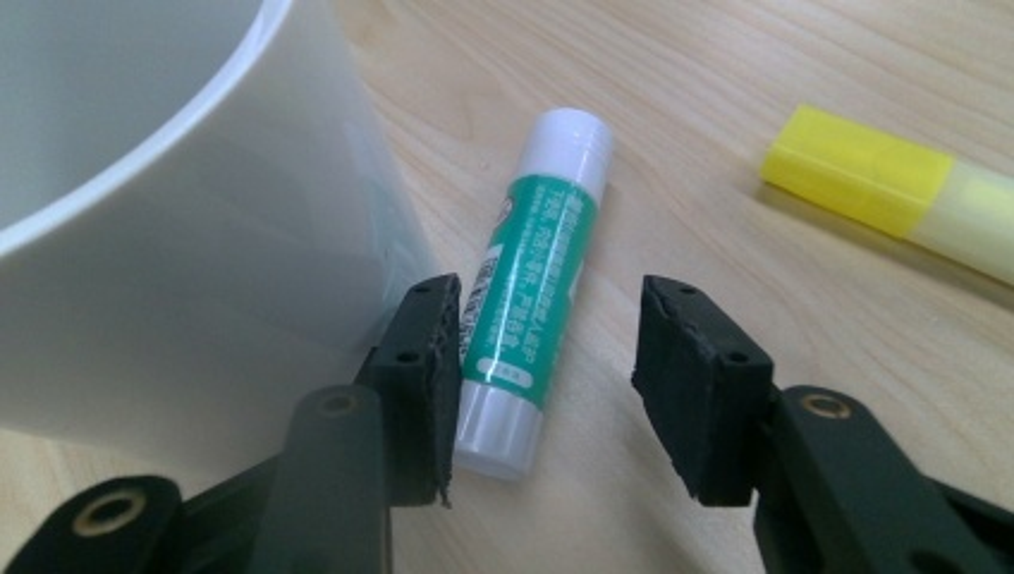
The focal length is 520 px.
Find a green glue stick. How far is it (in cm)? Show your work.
Location: (534, 281)
Edge pixels: (475, 277), (572, 303)
Apparent size = √((572 - 475)² + (303 - 277)²) = 100 px
Physical size ≈ 2.4 cm
Distance = focal length · physical size / apparent size = 520 · 2.4 / 100 = 12.5 cm
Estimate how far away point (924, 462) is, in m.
0.112
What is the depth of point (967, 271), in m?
0.132
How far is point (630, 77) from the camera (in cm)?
18.7
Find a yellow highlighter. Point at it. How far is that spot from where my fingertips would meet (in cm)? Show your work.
Where the fingertips would meet: pixel (547, 316), depth ≈ 11.2 cm
Yellow highlighter: pixel (893, 182), depth ≈ 13.1 cm
Ahead = object depth - fingertip depth = 13.1 - 11.2 = 1.9 cm
Right of the fingertips ≈ 9.0 cm
Down from the fingertips ≈ -3.3 cm
Distance = √(ahead² + right² + down²) = √(1.9² + 9.0² + (-3.3)²) = 9.8 cm
